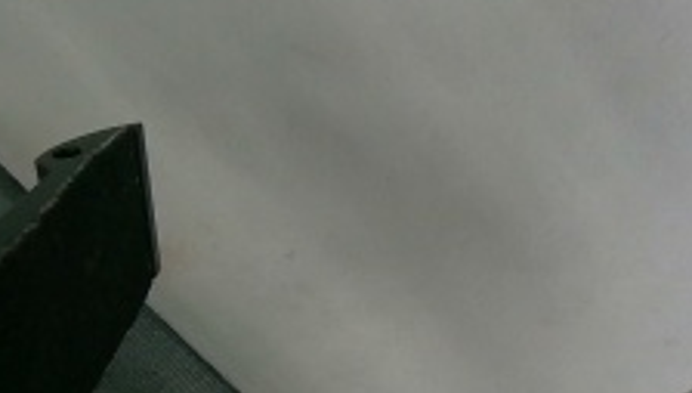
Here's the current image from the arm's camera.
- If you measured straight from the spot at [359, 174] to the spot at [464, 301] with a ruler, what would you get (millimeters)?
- 36 millimetres
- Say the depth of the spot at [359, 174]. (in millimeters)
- 132 millimetres
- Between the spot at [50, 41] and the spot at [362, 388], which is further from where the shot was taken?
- the spot at [362, 388]
